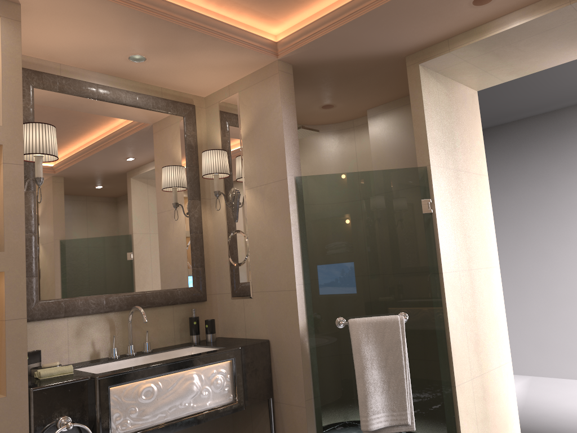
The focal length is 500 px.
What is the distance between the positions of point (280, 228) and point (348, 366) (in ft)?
11.4

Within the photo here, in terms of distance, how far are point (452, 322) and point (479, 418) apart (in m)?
0.61

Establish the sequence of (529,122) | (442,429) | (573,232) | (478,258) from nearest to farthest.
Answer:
(478,258) < (573,232) < (529,122) < (442,429)

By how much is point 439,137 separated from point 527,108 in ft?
7.77

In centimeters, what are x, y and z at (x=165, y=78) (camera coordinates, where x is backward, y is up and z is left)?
(-312, 86, 77)

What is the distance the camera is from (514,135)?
17.4 feet

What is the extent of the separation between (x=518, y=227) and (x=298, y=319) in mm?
3425

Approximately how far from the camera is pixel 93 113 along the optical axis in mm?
2873

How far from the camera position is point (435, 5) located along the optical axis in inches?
98.0

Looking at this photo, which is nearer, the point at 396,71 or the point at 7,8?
the point at 7,8

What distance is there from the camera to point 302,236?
566cm

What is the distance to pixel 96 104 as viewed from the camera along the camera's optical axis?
2.89 metres

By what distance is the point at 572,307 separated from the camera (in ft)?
16.0

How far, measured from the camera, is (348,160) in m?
4.29

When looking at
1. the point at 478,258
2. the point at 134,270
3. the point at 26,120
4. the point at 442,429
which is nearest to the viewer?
the point at 26,120

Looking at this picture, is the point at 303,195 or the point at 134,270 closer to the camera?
the point at 134,270

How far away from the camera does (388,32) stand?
2.74 meters

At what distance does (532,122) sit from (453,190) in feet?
8.80

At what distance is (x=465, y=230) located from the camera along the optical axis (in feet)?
10.3

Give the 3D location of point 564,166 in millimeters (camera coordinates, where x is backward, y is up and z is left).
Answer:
(-4947, 494, -2731)

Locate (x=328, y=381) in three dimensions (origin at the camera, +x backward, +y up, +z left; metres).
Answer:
(-5.75, -1.90, -0.46)

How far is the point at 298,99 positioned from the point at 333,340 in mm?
3268

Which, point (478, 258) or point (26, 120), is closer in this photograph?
point (26, 120)
